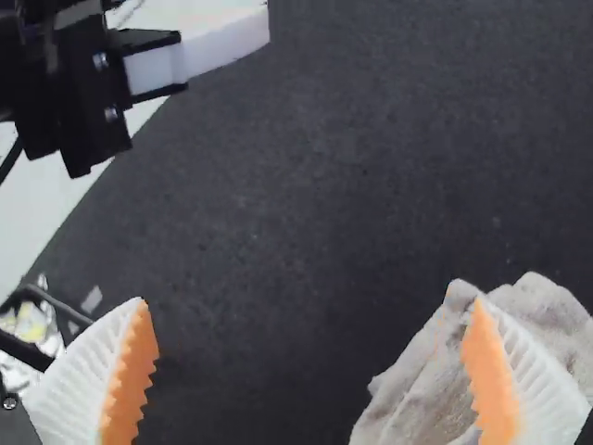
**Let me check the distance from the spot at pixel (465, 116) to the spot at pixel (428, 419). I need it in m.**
about 0.173 meters

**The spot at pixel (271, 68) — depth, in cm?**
about 36.1 centimeters

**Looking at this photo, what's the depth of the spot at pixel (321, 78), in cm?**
about 33.4 centimeters

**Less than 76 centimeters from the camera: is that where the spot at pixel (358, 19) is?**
yes

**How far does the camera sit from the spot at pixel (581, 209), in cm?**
about 22.4 centimeters

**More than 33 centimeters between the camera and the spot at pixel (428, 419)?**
no

